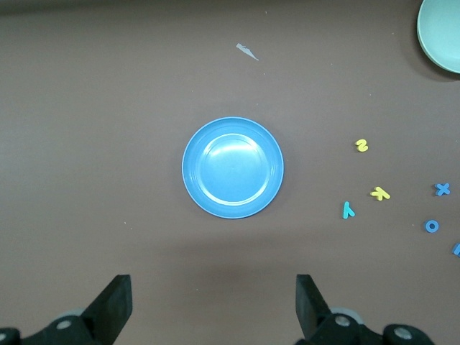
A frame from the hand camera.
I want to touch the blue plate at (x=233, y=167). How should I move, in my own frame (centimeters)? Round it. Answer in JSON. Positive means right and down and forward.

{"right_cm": 1, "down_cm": -4, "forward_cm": 40}

